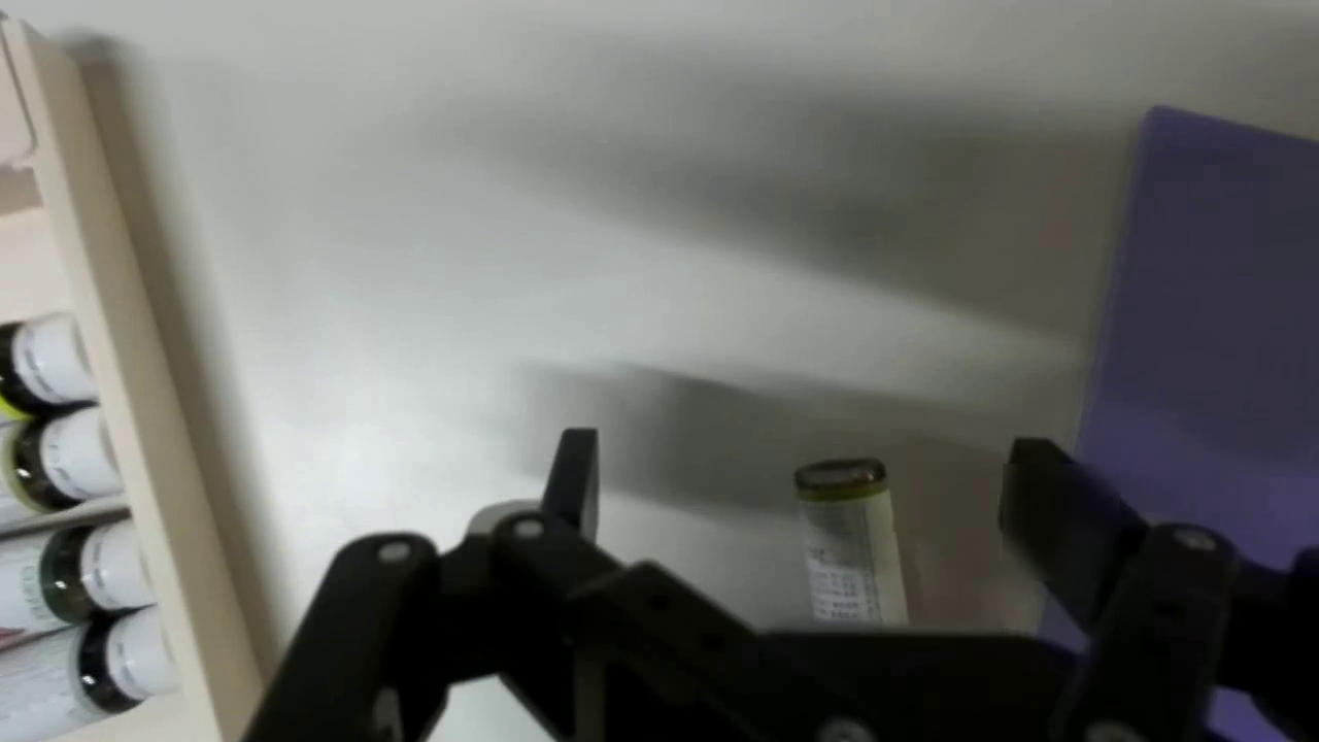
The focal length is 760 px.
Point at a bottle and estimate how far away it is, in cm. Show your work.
Position in the image: (852, 562)
Edges: (803, 551), (896, 538)
Span in the image = √((896 − 803)² + (551 − 538)²) = 94 px
True span ≈ 2.4 cm
Depth = focal length × true span / span in the image = 760 × 2.4 / 94 = 19.4 cm
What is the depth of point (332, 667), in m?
0.086
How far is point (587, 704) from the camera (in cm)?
9.8
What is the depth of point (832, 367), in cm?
21.4
